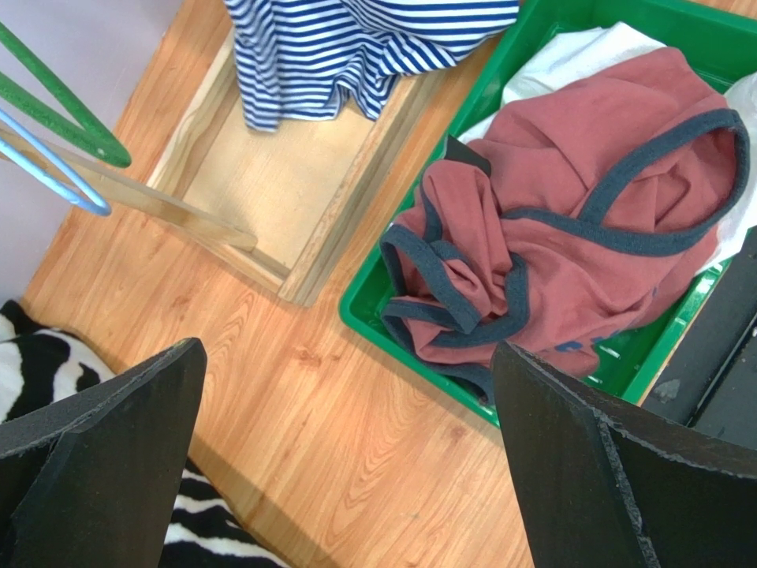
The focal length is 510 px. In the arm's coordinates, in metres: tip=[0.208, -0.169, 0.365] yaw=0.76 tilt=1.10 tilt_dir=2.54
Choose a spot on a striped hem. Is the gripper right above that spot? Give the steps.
Striped hem: at (359, 47)
Where the gripper would land: (478, 373)
Error right in the image ~ -0.104 m
Error up in the image ~ 0.313 m
Image right, in the arm's axes = (cos(yaw), sin(yaw)) = (cos(0.76), sin(0.76)) = (0.725, 0.689)
Image up, in the arm's axes = (-sin(yaw), cos(yaw)) = (-0.689, 0.725)
Move = error right * image right + error up * image up = -0.104 * (0.725, 0.689) + 0.313 * (-0.689, 0.725) = (-0.291, 0.155) m
Goal = tip + move = (0.208, -0.169) + (-0.291, 0.155) = (-0.083, -0.014) m
Distance to move = sqrt((-0.291)**2 + 0.155**2) = 0.330 m
Lined up (within 0.02 m)? 0.330 >= 0.02, so no
